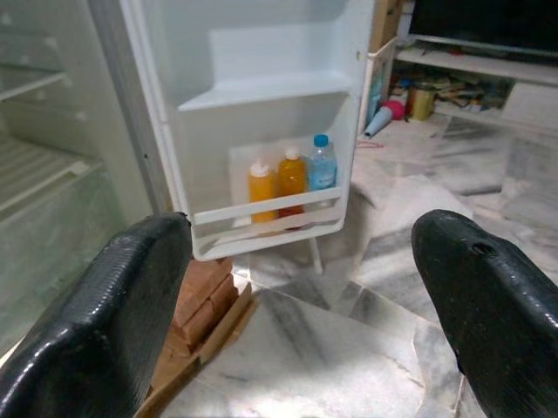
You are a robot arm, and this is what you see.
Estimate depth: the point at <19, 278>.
24.1 inches
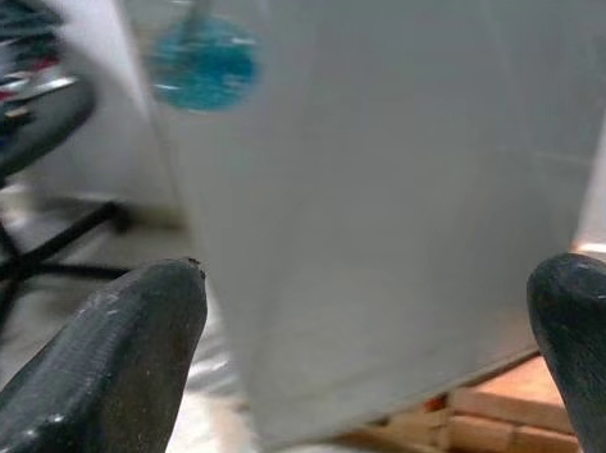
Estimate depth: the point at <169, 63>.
12.8 inches
